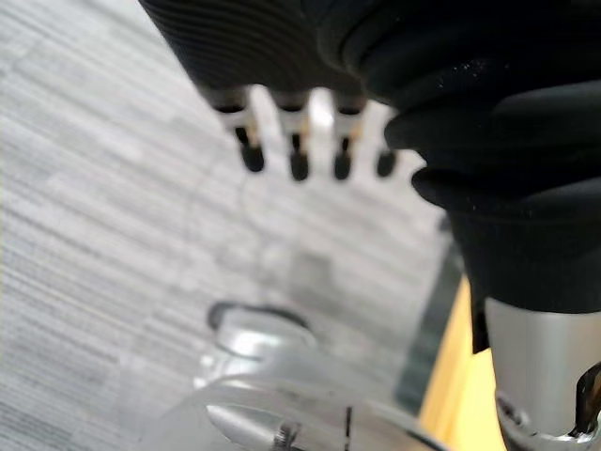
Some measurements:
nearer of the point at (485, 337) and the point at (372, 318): The point at (485, 337).
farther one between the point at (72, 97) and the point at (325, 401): The point at (72, 97).
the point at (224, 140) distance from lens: 592 mm.
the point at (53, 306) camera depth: 465 mm.
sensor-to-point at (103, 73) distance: 549 mm.
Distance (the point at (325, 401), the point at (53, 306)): 559 mm.
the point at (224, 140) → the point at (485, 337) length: 605 mm.
